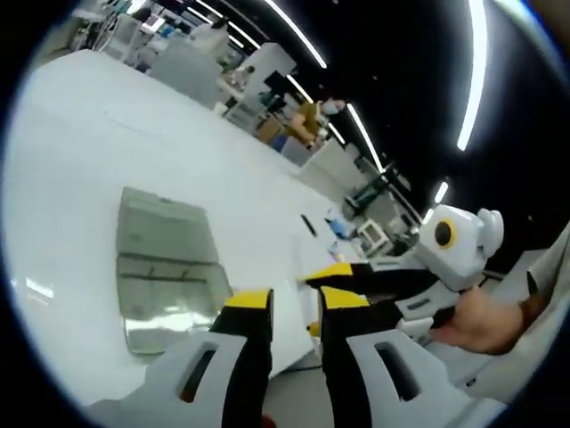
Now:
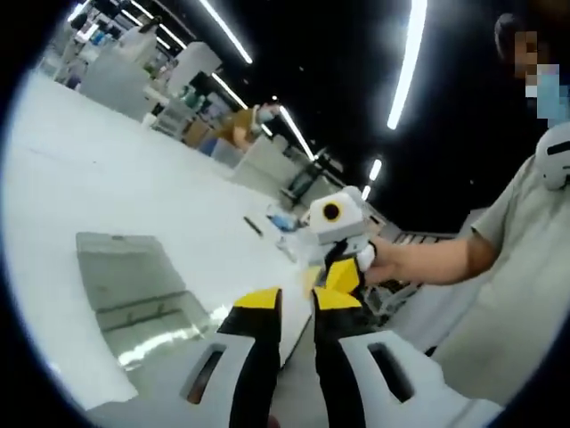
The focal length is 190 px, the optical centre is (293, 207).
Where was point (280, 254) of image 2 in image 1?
[328, 258]
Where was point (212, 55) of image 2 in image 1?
[286, 57]
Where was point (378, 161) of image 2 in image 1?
[444, 184]
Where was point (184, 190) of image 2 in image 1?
[246, 177]
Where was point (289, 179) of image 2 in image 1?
[354, 188]
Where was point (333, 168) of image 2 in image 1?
[400, 184]
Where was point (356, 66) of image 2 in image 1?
[428, 80]
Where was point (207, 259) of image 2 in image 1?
[252, 244]
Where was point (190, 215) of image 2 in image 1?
[245, 200]
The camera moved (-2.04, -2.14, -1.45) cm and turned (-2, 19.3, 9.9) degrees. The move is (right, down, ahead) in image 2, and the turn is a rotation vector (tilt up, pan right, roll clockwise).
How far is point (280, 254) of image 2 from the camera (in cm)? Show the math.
Same point in image 1: (328, 258)
Lens distortion: small
Without the rotation = (328, 258) rotated by (2, -19.3, -9.9) degrees = (271, 249)
Parallax in x = 271 − 280 = -9 px, too small to triangulate
Estimated depth ≈ 74.9 cm
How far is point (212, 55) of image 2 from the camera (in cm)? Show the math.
Same point in image 1: (286, 57)
Lens distortion: too large to triangulate
Estimated depth ≈ 314.2 cm
